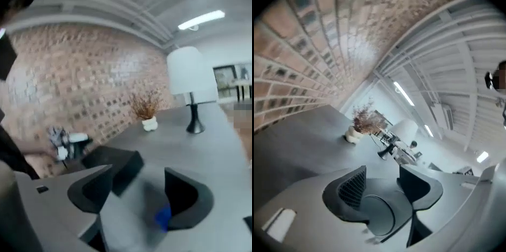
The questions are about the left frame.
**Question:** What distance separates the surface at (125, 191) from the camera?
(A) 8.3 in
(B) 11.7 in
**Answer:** A

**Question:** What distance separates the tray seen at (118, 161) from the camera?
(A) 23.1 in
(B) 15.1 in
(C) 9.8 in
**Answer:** C

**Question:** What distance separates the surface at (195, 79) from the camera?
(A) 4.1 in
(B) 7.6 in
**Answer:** B

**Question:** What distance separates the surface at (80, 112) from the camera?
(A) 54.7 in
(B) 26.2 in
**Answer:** B

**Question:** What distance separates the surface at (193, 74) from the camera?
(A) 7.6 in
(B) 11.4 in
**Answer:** A

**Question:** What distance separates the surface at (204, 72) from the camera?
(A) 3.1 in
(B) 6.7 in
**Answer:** B

